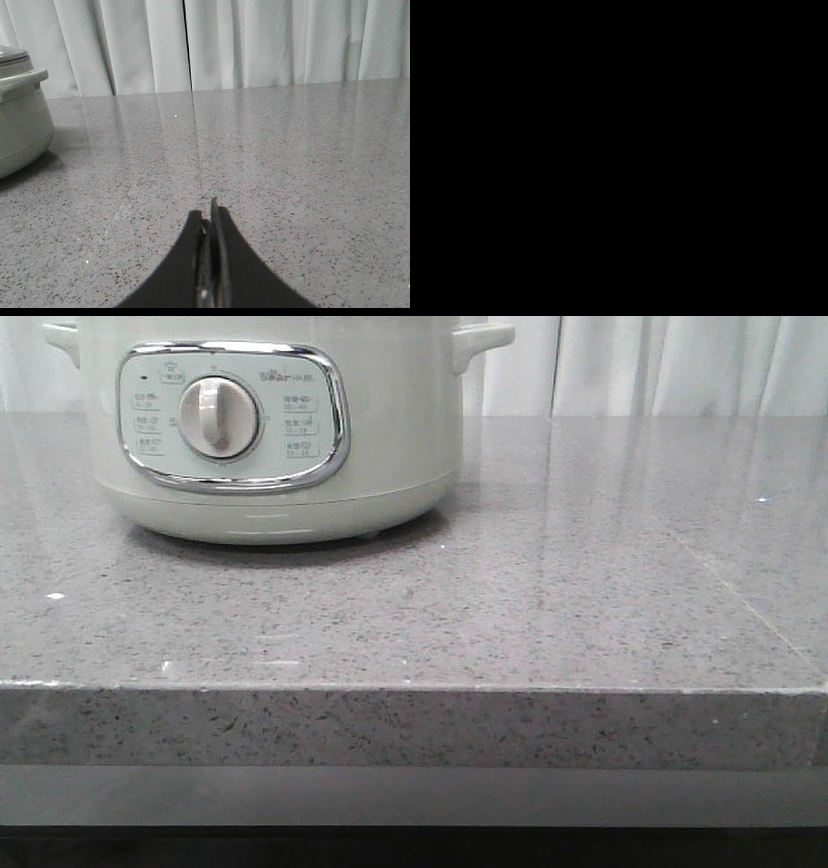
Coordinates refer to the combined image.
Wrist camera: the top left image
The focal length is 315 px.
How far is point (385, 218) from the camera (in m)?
0.264
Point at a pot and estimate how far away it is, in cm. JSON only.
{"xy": [19, 122], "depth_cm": 37.6}
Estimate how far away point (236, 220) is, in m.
0.278
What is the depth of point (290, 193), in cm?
31.2
